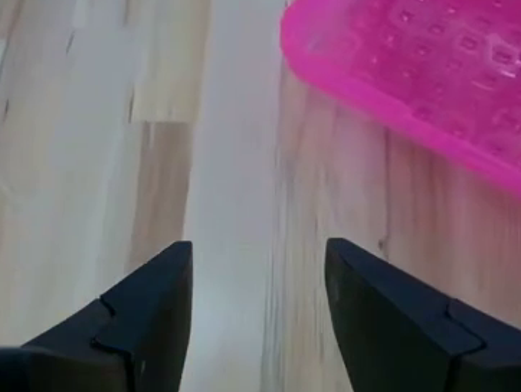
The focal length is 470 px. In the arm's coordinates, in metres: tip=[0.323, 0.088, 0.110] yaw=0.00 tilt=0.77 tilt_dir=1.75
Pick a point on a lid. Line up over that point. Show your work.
Lid: at (504, 62)
Where the gripper would land: (285, 322)
Gap right in the image ~ 0.119 m
Gap up in the image ~ 0.123 m
Image right, in the arm's axes = (cos(yaw), sin(yaw)) = (cos(0.00), sin(0.00)) = (1.000, 0.000)
Image up, in the arm's axes = (-sin(yaw), cos(yaw)) = (0.000, 1.000)
Move = gap right * image right + gap up * image up = 0.119 * (1.000, 0.000) + 0.123 * (0.000, 1.000) = (0.119, 0.123) m
New position = tip + move = (0.323, 0.088) + (0.119, 0.123) = (0.442, 0.211) m
Distance to move = sqrt(0.119**2 + 0.123**2) = 0.171 m
Lined up to begin with (within 0.02 m)? 0.171 >= 0.02, so no
